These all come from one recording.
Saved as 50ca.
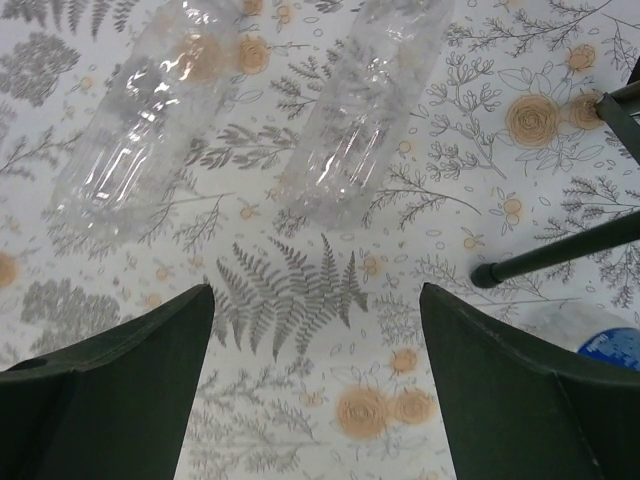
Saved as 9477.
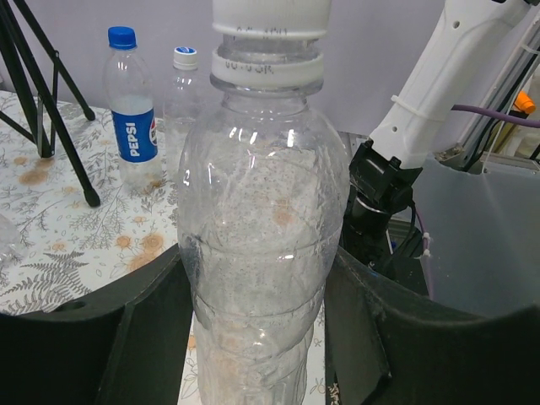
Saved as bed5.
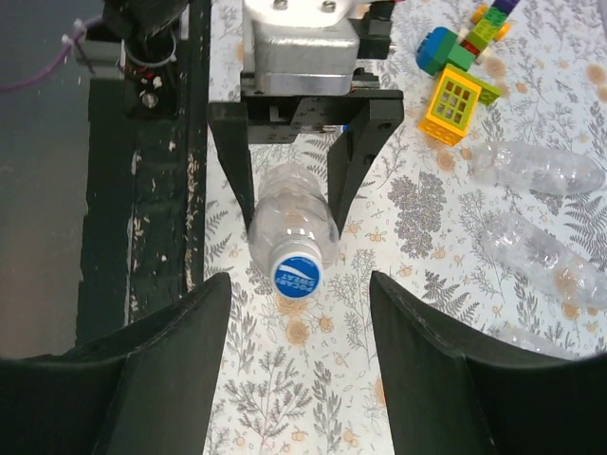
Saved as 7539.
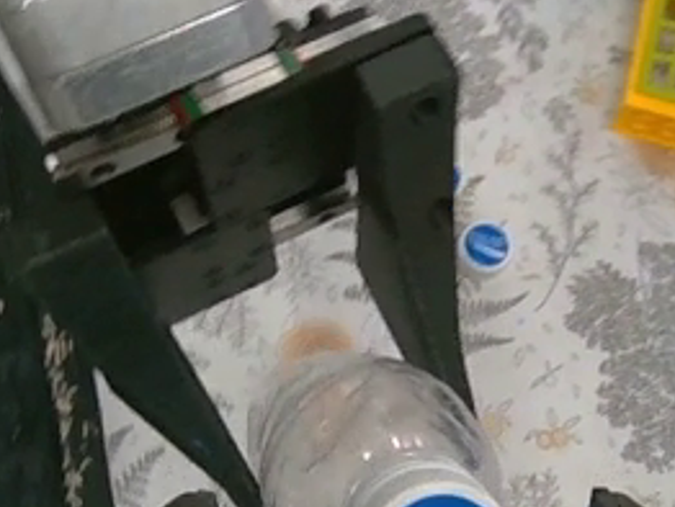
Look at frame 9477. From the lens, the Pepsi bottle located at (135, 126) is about 17.5 inches away.
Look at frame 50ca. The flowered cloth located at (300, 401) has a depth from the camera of 12.8 inches.
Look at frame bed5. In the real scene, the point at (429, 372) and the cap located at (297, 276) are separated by 4.9 inches, point to point.
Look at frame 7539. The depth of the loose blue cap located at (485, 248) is 21.4 inches.
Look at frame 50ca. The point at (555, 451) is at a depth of 2.6 inches.
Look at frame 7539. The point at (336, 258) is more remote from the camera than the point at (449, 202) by 11.8 inches.
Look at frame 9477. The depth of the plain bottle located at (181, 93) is 18.1 inches.
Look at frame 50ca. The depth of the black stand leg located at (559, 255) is 8.6 inches.
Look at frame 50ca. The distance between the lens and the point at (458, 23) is 11.5 inches.
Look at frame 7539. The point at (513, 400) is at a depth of 20.8 inches.
